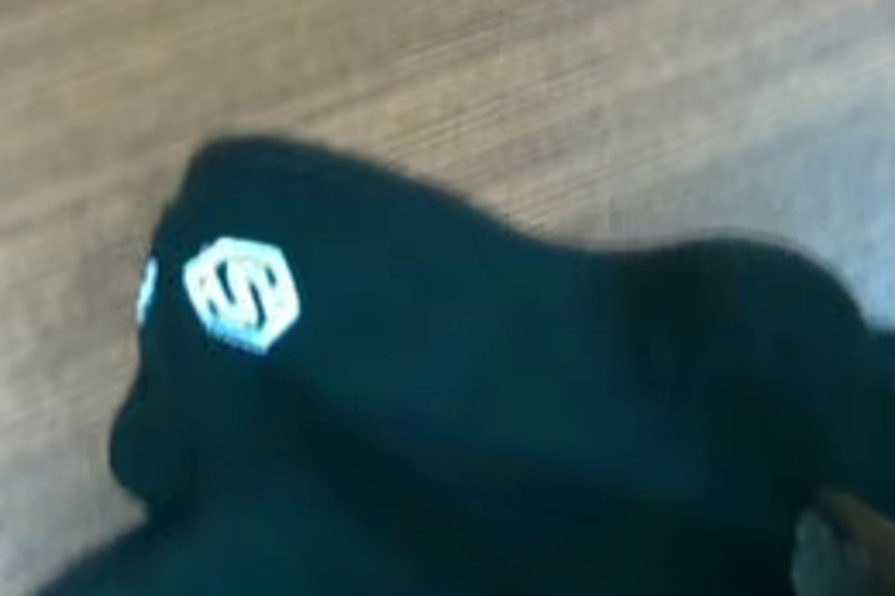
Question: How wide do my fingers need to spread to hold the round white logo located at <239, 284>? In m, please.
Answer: 0.02

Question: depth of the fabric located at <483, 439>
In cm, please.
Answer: 19

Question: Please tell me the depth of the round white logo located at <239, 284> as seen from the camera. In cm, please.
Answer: 20

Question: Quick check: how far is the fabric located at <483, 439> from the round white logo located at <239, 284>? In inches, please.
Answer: 2

